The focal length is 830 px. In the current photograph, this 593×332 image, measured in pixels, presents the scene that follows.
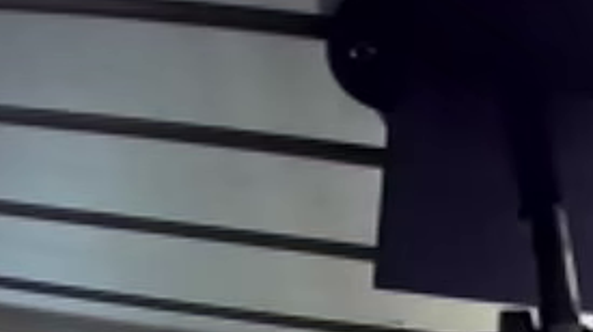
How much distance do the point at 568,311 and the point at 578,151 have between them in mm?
39

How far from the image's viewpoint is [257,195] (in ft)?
1.004

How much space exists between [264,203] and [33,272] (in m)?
0.119

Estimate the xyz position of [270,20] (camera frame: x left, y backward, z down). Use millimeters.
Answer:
(9, -258, -46)

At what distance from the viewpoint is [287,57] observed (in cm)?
26.3

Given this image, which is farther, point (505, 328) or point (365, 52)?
point (365, 52)

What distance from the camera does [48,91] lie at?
0.283m

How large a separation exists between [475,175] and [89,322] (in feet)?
0.776

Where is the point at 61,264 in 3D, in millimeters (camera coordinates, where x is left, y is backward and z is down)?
(102, -346, 40)

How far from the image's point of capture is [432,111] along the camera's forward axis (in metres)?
0.185

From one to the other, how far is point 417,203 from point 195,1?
0.324 ft

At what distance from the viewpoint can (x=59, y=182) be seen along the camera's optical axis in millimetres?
314

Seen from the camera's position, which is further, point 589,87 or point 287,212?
point 287,212

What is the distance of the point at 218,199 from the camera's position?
0.310 meters

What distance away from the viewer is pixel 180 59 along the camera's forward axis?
26.8cm

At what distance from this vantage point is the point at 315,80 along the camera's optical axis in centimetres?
26.7

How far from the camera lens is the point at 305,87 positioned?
0.269m

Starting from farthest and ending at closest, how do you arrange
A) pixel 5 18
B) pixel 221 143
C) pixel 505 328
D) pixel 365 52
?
pixel 221 143 → pixel 5 18 → pixel 365 52 → pixel 505 328

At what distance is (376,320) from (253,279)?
55mm

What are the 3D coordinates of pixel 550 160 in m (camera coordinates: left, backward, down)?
(-0.059, -0.188, -0.002)

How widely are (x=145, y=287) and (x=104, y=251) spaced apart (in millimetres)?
25

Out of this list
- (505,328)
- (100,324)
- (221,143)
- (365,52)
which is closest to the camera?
(505,328)

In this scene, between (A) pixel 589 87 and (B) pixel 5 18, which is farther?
(B) pixel 5 18
